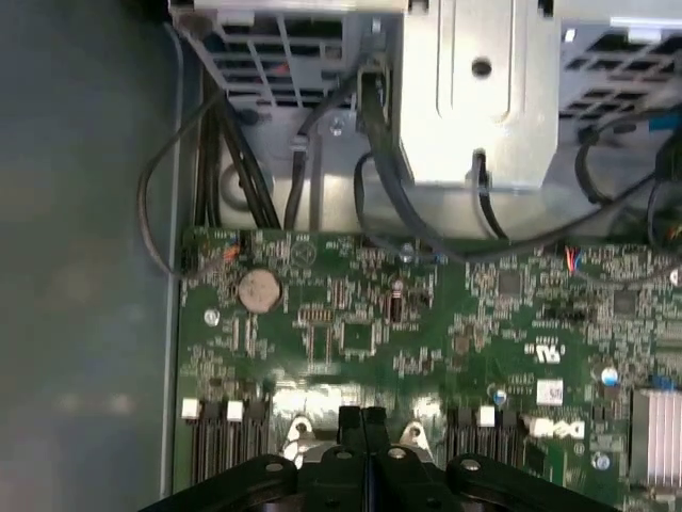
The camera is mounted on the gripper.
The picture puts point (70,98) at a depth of 119 mm.
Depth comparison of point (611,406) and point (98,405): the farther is point (611,406).
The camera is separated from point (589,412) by 207 mm.
